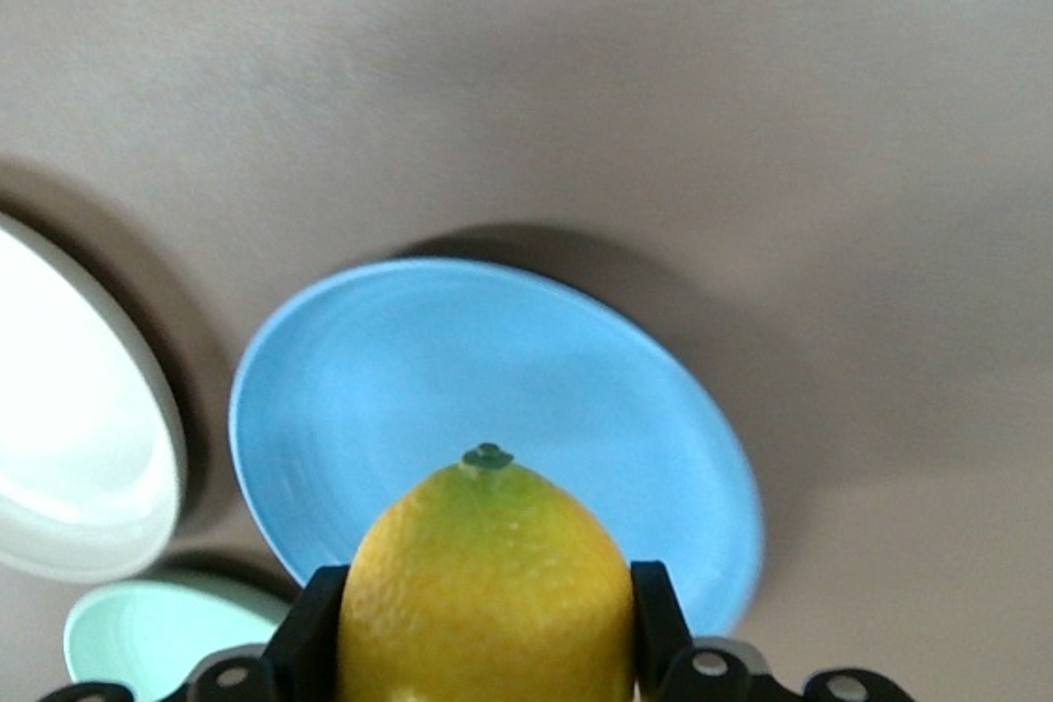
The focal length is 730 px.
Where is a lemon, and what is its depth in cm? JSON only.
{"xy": [487, 618], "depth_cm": 11.7}
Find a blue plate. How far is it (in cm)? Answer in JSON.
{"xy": [398, 365], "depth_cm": 27.0}
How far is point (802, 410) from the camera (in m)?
0.244
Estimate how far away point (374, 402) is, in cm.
28.2
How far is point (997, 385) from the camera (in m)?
0.222
